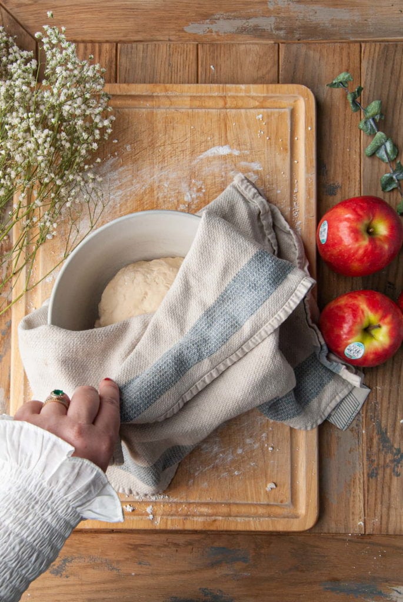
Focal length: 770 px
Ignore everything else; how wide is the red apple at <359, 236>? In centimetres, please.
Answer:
Approx. 8.0 cm.
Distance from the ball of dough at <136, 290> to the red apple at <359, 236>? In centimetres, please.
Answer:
Approx. 20.6 cm.
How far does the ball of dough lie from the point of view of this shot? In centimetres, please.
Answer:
Approx. 67.3 cm.
